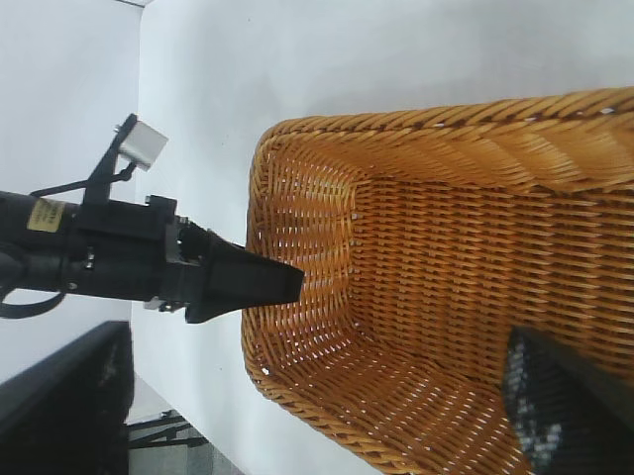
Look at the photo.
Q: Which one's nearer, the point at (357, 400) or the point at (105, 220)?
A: point at (105, 220)
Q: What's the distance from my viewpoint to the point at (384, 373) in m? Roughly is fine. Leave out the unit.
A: 0.35
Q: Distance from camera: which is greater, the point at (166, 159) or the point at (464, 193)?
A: point at (166, 159)
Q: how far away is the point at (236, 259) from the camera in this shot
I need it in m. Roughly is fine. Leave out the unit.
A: 0.29
